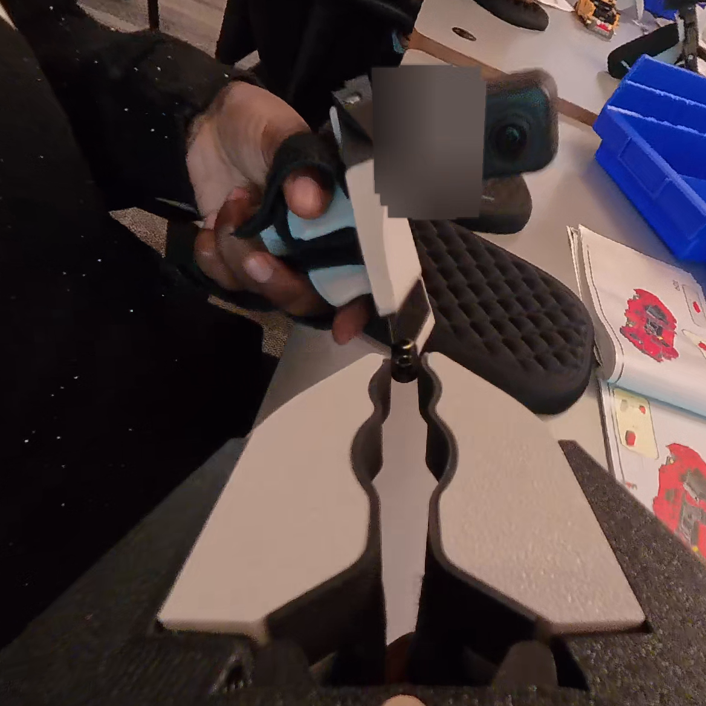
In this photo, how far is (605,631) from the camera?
0.057 m

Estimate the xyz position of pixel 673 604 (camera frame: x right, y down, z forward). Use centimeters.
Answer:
(4.4, 3.4, 5.8)

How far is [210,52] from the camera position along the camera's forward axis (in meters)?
2.088

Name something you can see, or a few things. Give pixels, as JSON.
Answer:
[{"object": "grey table", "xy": [554, 63]}]

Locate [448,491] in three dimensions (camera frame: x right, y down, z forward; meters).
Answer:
(0.017, 0.024, 0.080)

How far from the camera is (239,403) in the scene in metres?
0.251

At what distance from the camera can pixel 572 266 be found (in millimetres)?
397

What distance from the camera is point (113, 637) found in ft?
0.206

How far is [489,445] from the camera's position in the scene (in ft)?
0.296

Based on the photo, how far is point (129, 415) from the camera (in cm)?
23.2

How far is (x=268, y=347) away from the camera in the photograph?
28.1cm

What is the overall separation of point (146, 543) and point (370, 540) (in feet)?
0.112
